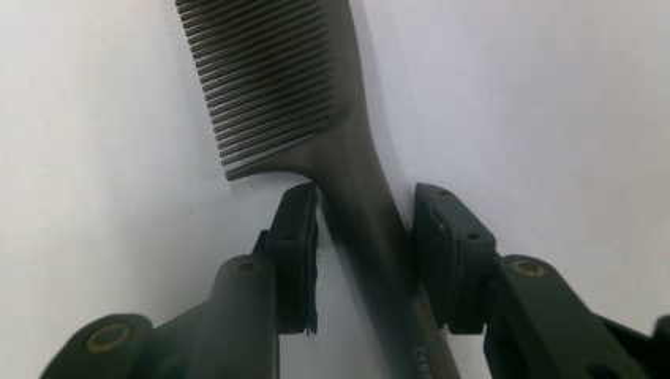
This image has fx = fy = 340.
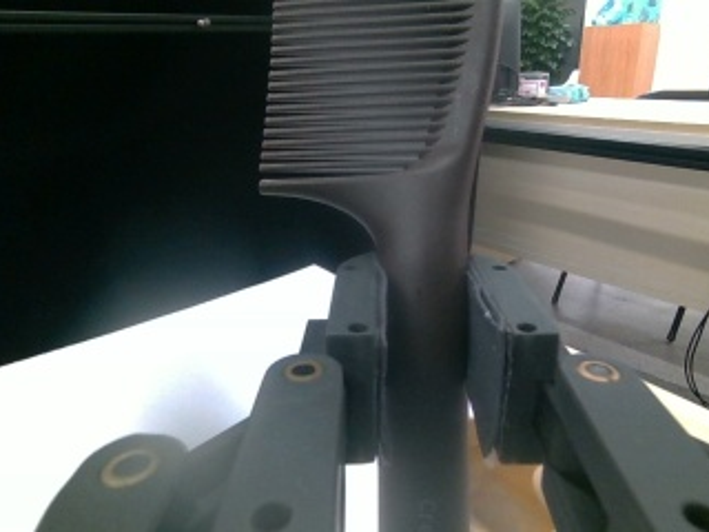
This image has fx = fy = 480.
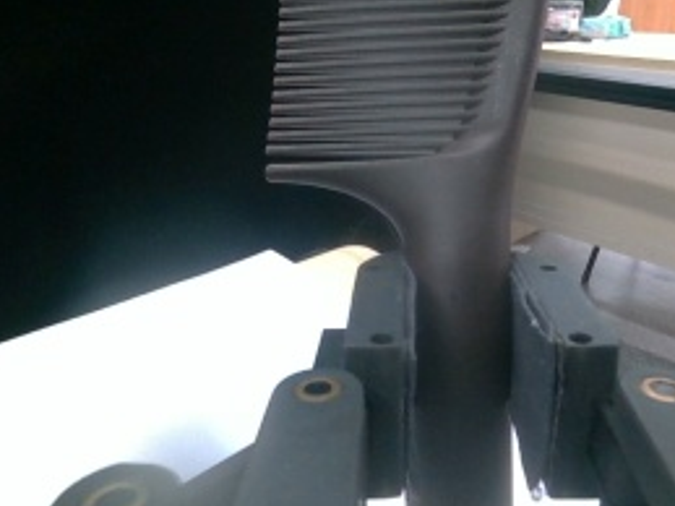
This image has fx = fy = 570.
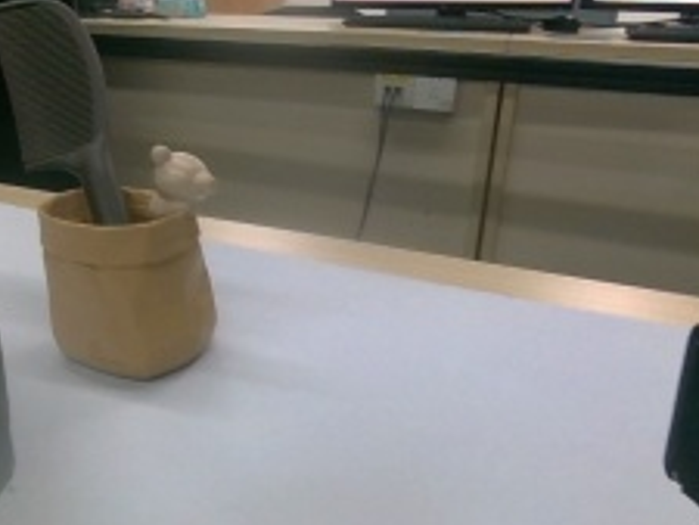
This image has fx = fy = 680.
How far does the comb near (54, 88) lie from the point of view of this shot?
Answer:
35.1 cm or so.
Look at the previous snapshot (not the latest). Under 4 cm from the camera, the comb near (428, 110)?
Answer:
no
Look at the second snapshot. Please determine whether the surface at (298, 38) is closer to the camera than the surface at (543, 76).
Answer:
yes
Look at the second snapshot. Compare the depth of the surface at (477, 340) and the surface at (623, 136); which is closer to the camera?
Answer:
The nearer one is the surface at (477, 340).
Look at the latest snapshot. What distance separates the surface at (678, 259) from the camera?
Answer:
Its depth is about 146.1 cm.
